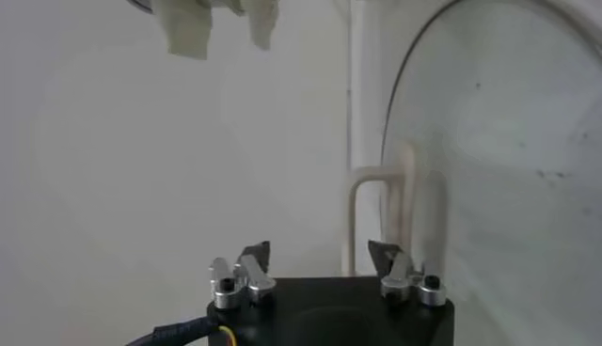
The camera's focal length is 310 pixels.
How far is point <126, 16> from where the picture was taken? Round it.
52 centimeters
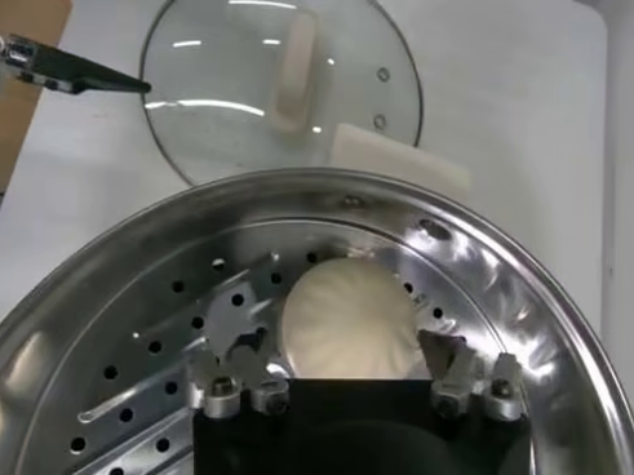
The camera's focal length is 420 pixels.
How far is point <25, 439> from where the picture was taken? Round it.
18 centimeters
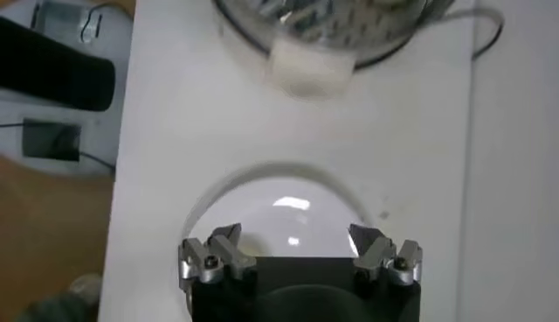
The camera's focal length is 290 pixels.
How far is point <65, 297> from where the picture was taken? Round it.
110 centimeters
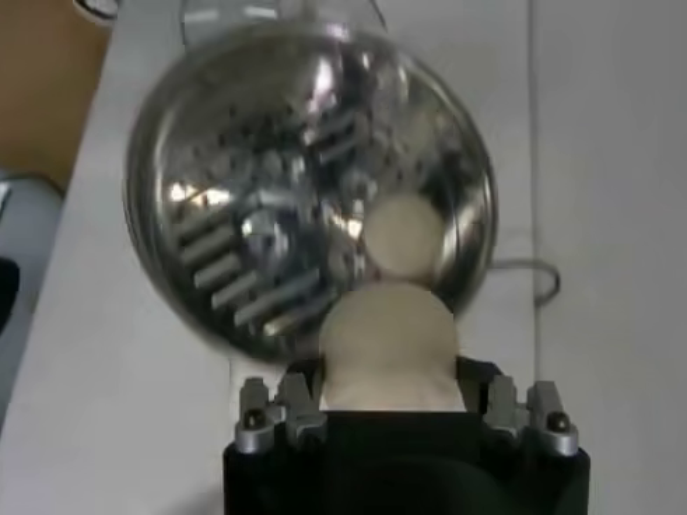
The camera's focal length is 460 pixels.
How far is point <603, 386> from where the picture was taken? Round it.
59 centimeters
